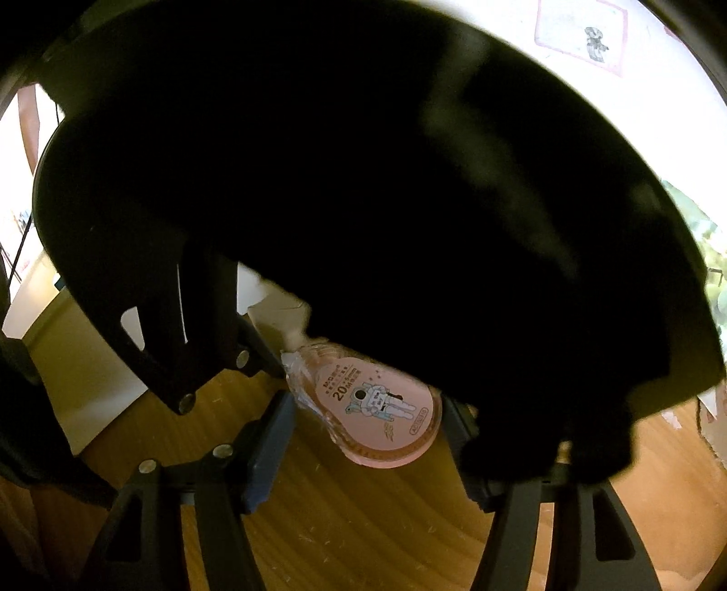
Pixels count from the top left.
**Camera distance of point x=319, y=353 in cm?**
12.5 cm

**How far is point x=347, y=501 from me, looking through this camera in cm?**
10.3 cm

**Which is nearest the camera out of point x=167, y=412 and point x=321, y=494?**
point x=321, y=494

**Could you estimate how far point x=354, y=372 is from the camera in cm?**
11.6 cm

